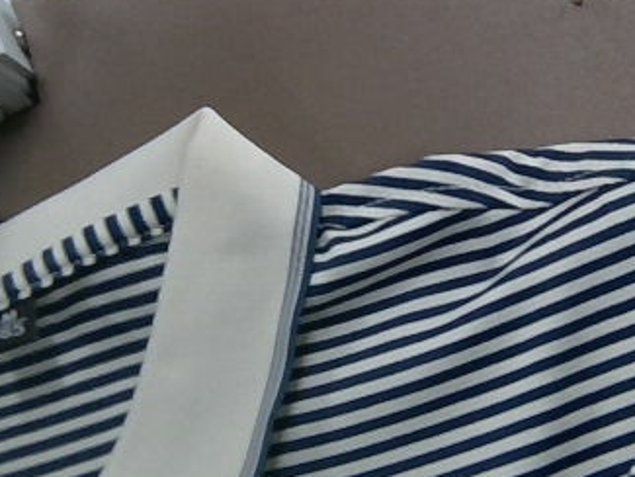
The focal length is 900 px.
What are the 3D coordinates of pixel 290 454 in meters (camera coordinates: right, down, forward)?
(-0.007, 0.056, 0.240)

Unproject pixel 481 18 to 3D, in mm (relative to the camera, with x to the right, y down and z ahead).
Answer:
(48, -65, 260)

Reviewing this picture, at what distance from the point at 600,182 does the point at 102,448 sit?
0.153 metres

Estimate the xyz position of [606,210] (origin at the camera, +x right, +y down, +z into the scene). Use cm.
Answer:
(7.3, -0.7, 22.3)

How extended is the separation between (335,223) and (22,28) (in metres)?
0.122

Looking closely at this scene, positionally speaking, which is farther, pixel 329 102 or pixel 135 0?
pixel 135 0

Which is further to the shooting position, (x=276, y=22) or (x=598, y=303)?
(x=276, y=22)

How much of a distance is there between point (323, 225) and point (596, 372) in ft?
0.270

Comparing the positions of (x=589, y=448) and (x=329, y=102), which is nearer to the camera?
(x=589, y=448)

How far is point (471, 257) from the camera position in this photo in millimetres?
237

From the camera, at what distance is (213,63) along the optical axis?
28.2 centimetres

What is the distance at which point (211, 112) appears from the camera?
264 millimetres

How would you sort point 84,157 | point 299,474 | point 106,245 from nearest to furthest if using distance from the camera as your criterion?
point 299,474
point 106,245
point 84,157

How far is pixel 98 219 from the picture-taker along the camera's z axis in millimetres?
264

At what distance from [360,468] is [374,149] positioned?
0.089 meters

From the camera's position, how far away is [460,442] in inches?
8.96

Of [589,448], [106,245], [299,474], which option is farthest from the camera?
[106,245]

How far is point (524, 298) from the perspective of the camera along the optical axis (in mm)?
226

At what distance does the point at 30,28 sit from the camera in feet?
0.964

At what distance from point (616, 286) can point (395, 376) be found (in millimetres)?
61

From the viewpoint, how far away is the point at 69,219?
0.269 metres

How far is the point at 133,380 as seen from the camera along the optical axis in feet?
0.858

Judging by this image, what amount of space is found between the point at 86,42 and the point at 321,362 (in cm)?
12.8
